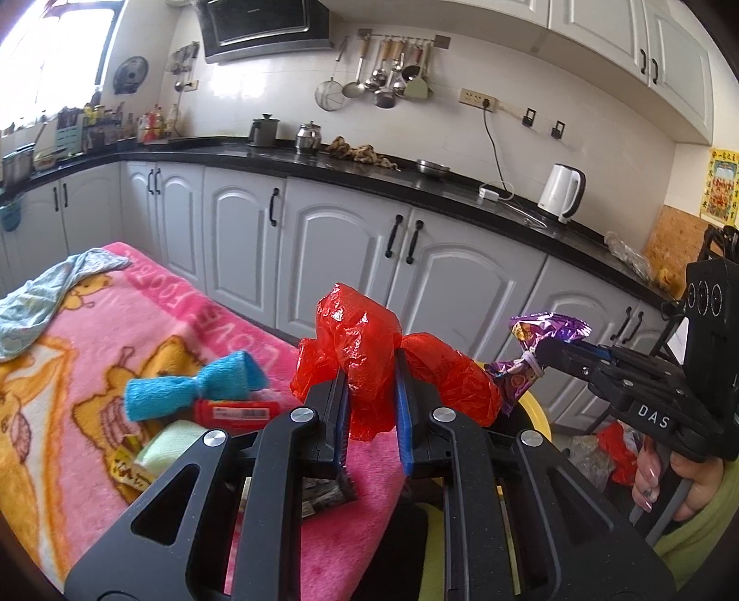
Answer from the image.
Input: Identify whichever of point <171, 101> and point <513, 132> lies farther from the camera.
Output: Point <171, 101>
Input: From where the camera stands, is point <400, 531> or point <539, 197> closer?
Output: Point <400, 531>
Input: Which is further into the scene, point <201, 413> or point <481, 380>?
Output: Point <201, 413>
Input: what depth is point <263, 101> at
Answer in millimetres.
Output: 1222 mm
